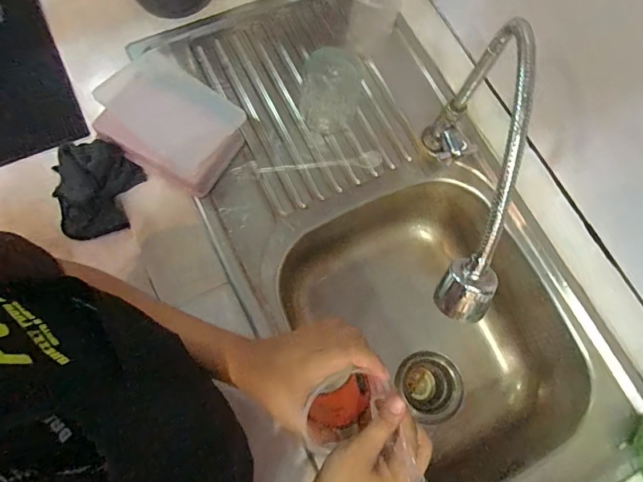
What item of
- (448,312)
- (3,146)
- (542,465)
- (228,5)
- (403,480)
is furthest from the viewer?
(3,146)

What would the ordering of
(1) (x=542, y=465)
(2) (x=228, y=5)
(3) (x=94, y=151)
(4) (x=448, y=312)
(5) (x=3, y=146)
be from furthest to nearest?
(5) (x=3, y=146) > (2) (x=228, y=5) > (3) (x=94, y=151) > (1) (x=542, y=465) > (4) (x=448, y=312)

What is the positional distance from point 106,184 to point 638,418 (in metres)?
0.774

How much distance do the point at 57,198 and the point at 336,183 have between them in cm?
38.7

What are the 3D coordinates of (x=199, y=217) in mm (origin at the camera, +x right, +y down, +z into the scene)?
(-169, -32, 609)

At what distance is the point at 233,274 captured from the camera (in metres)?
0.596

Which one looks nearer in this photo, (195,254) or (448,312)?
(448,312)

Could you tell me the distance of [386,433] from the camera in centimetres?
38.8

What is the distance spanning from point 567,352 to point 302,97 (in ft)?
1.713

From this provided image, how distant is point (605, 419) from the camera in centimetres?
57.0

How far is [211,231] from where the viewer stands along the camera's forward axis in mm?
603

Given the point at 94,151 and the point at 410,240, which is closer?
the point at 94,151

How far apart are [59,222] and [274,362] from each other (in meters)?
0.394

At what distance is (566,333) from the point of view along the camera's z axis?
0.638 m

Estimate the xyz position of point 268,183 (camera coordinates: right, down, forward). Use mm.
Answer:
(-76, -82, 634)

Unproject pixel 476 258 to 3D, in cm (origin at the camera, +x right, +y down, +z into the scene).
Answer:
(15.3, 1.8, 43.5)

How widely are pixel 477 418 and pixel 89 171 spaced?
680 millimetres

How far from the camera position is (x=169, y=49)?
705 mm

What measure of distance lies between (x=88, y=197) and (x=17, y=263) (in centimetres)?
20.3

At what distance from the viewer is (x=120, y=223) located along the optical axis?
607 millimetres

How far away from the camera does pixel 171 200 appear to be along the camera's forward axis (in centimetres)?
61.3

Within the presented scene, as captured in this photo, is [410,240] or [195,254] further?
[410,240]

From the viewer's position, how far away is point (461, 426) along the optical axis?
2.298 ft
